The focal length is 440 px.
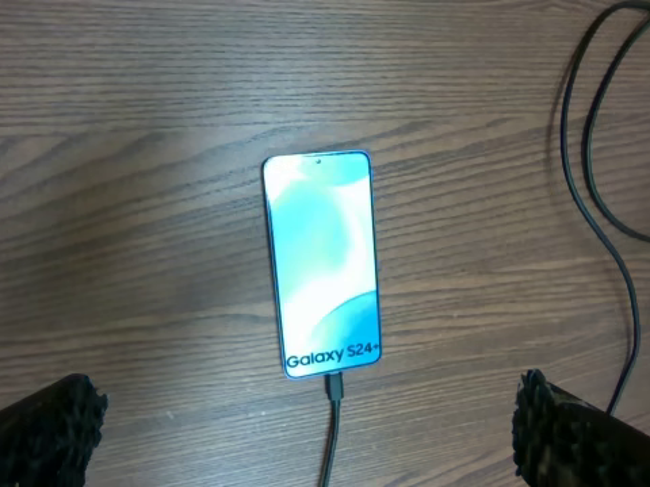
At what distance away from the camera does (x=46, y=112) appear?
0.842 ft

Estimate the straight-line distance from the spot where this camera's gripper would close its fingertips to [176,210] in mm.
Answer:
219

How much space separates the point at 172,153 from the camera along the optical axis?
0.280 m

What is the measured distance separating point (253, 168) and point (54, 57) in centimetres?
13.3

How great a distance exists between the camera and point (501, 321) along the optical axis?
371mm

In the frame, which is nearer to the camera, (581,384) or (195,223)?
(195,223)

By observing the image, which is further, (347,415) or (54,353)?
(347,415)

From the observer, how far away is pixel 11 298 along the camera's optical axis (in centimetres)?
26.5

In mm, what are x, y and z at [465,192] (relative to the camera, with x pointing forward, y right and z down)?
(344, 108, -39)

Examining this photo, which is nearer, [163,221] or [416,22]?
[163,221]

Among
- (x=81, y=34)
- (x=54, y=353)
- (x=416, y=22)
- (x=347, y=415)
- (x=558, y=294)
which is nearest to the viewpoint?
(x=81, y=34)

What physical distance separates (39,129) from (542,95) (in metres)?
0.358

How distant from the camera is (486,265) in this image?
0.359 metres

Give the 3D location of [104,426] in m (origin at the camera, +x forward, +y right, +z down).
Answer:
(0.292, -0.150, 0.125)

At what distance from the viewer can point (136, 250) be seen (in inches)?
11.10

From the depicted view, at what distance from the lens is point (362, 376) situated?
13.46 inches

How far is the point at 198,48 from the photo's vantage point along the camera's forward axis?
275 millimetres

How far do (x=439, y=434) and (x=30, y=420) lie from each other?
1.171ft

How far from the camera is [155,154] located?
27.7 centimetres

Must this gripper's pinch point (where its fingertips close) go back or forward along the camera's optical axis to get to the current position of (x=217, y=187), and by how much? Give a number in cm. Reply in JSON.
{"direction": "forward", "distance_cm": 19.6}

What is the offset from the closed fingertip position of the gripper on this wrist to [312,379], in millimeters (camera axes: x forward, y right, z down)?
(235, -6, 68)

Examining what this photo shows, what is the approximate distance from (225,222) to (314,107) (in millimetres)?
99

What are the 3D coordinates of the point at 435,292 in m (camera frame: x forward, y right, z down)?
(0.349, 0.087, 0.039)

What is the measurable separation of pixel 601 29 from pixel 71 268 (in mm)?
436

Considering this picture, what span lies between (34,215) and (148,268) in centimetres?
7.4

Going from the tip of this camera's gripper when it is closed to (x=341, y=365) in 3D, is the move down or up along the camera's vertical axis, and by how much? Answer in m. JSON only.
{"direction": "down", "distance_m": 0.056}

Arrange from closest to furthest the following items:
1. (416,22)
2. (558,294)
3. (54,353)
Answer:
(54,353) → (416,22) → (558,294)
